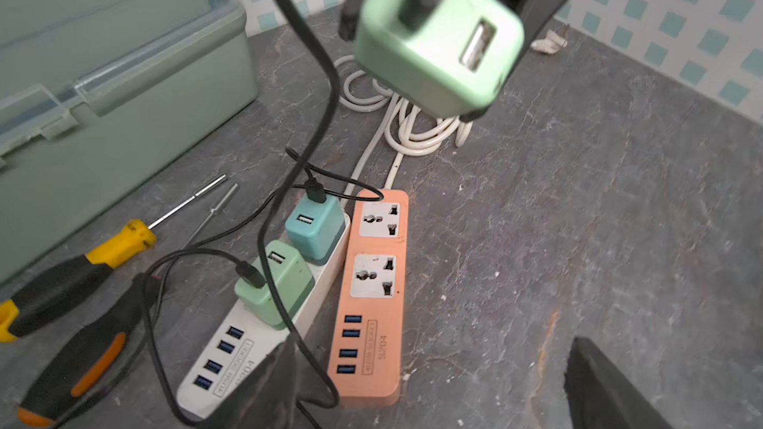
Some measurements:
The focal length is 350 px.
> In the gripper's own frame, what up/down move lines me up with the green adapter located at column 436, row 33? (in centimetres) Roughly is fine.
The gripper should go 8 cm up.
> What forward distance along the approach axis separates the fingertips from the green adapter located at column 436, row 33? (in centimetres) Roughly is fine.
3 cm along the approach axis.
